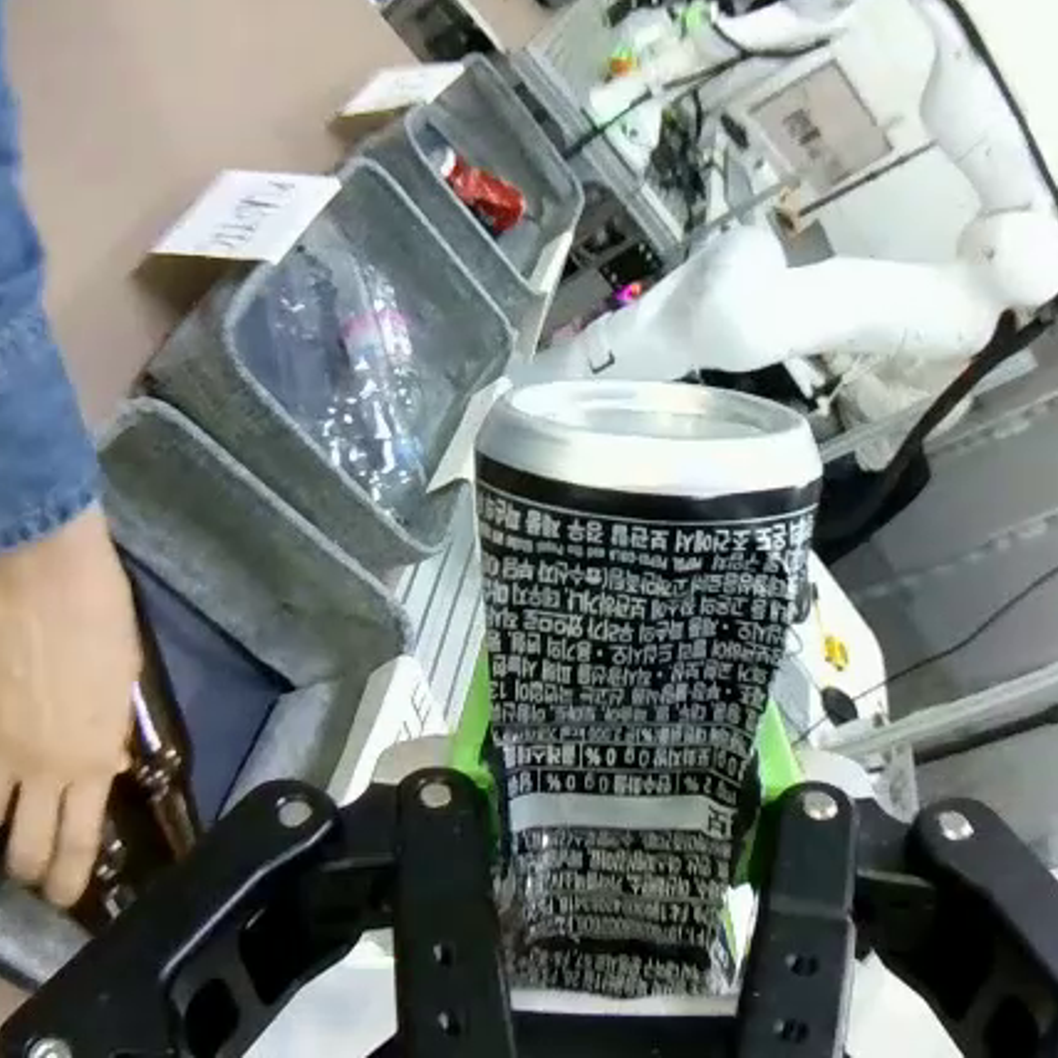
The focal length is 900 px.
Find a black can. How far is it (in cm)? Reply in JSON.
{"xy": [640, 610], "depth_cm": 11.0}
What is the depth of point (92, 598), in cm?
33.6
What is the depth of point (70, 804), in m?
0.339
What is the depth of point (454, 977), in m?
0.082
